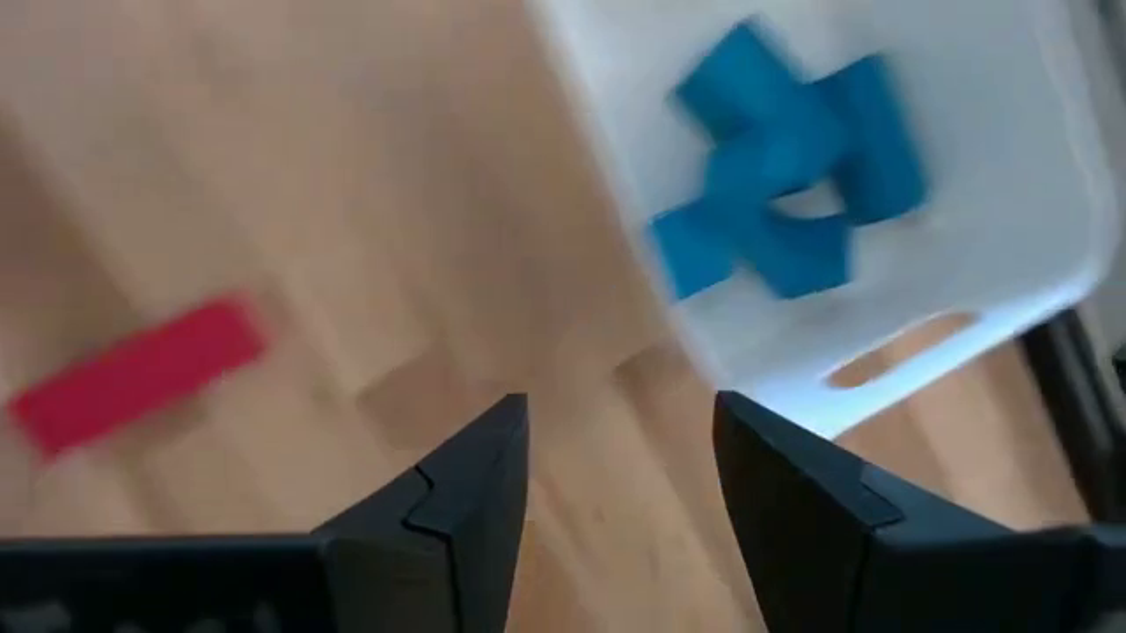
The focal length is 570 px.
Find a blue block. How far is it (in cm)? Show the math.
Position in the image: (877, 174)
Endpoints: (842, 71), (894, 217)
Size in pixels = sqrt((894 - 842)^2 + (217 - 71)^2) = 155 px
True size: about 6.1 cm
Depth = focal length * true size / size in pixels = 570 * 6.1 / 155 = 22.4 cm
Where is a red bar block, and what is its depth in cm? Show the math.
Position in the image: (169, 359)
Endpoints: (121, 344), (152, 409)
Size in pixels = sqrt((152 - 121)^2 + (409 - 344)^2) = 72 px
True size: about 2.4 cm
Depth = focal length * true size / size in pixels = 570 * 2.4 / 72 = 19.0 cm
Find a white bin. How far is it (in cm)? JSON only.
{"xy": [998, 254], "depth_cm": 20.7}
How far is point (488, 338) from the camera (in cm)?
22.8
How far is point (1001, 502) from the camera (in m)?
0.285
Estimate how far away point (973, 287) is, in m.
0.206
